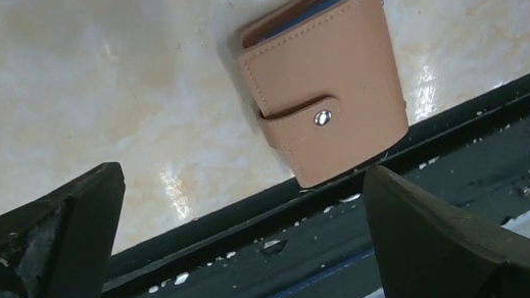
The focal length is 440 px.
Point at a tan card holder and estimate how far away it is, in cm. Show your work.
Location: (318, 66)
Opposite edges: (257, 105), (393, 57)
Size in the image = √((393 − 257)² + (105 − 57)²) = 144 px
Physical size ≈ 7.6 cm
Depth = focal length × physical size / size in the image = 440 × 7.6 / 144 = 23.2 cm
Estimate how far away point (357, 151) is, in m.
0.26
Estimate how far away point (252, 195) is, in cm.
27.5
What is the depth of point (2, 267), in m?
0.08
